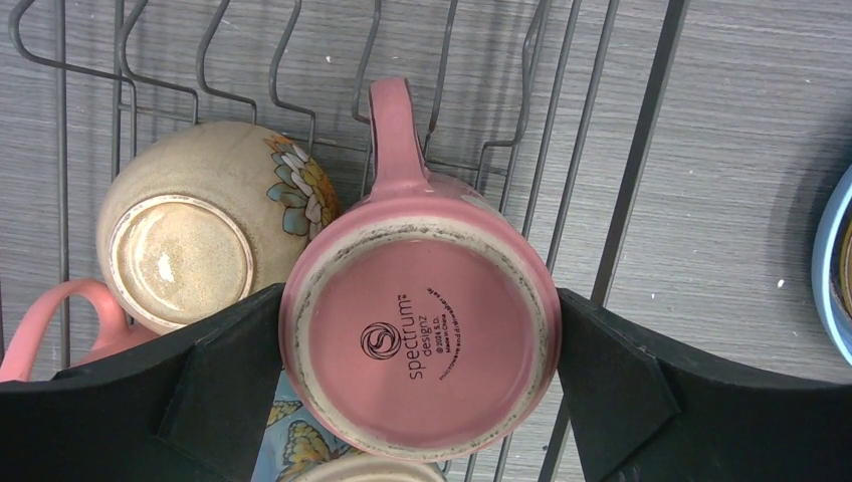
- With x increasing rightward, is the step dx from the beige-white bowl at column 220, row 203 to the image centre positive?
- yes
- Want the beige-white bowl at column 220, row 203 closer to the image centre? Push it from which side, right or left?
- left
